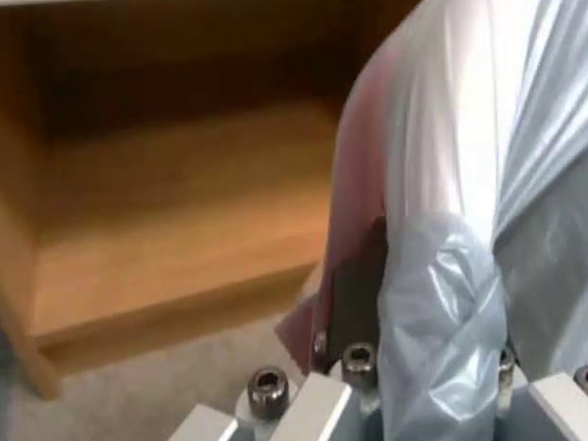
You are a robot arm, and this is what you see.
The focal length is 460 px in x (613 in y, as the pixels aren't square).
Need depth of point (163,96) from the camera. ~23.3 inches
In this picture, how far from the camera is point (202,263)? ~17.8 inches
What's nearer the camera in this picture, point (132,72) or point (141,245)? point (141,245)
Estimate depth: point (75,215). ~19.0 inches
